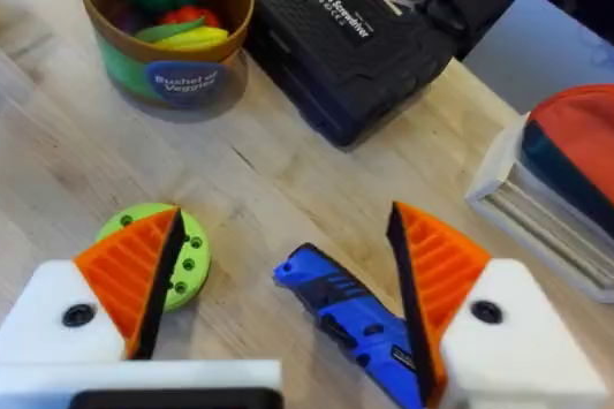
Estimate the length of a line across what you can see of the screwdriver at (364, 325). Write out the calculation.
Actual span ≈ 4.8 cm
Edge pixels: (343, 347), (384, 305)
Span in the image = √((384 − 343)² + (347 − 305)²) = 59 px
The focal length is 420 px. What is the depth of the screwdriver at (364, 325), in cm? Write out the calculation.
Distance = focal length × actual span ÷ span in the image = 420 × 4.8 ÷ 59 = 34.2 cm
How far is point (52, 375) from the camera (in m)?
0.123
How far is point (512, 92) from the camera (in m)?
1.282
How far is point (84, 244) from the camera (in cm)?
34.1
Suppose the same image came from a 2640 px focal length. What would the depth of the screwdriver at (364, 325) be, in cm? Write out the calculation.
Distance = focal length × actual span ÷ span in the image = 2640 × 4.8 ÷ 59 = 214.8 cm
